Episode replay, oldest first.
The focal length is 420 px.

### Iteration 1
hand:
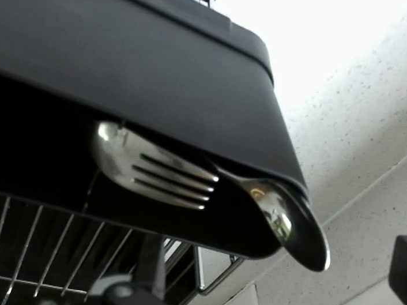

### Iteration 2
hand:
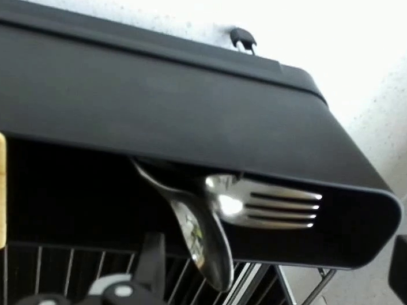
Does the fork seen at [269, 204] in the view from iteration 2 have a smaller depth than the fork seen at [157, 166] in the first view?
no
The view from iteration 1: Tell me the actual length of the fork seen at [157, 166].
about 0.052 meters
